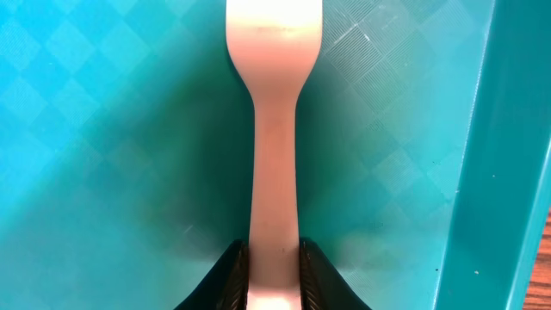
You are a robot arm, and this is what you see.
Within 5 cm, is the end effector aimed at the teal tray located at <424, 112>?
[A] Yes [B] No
[B] No
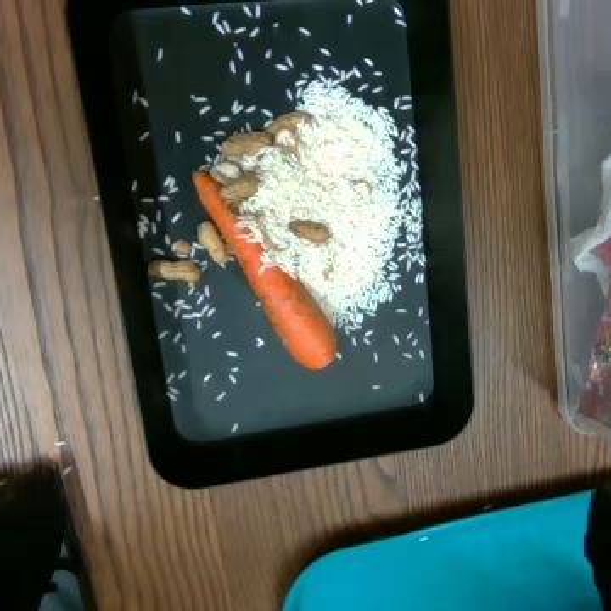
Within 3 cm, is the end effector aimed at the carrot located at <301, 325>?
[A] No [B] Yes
[A] No
